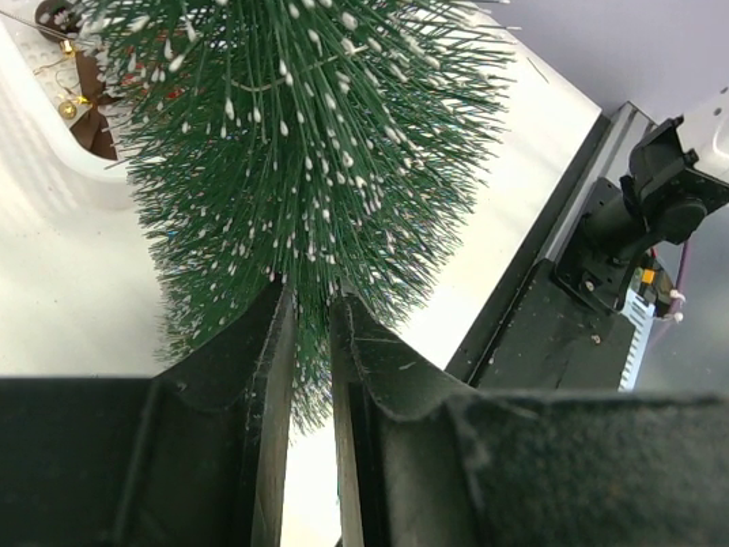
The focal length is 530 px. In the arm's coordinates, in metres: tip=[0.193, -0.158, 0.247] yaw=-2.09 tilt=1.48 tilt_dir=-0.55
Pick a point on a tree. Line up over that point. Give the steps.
Tree: pixel (294, 53)
Spot straight below the gripper: (188, 452)
Gap right in the image ≈ -0.021 m (measured in the arm's xy plane; from this camera angle, the point appears right of the landing spot)
Gap up in the image ≈ 0.033 m
Image right, in the arm's axes = (cos(yaw), sin(yaw)) = (cos(-2.09), sin(-2.09)) = (-0.496, -0.868)
Image up, in the arm's axes = (-sin(yaw), cos(yaw)) = (0.868, -0.496)
Move = gap right · image right + gap up · image up = -0.021 · (-0.496, -0.868) + 0.033 · (0.868, -0.496) = (0.039, 0.002) m
New position = tip + move = (0.193, -0.158) + (0.039, 0.002) = (0.232, -0.156) m
Distance to move = √(0.039² + 0.002²) = 0.039 m
Lined up already (within 0.02 m)? 0.039 ≥ 0.02, so no
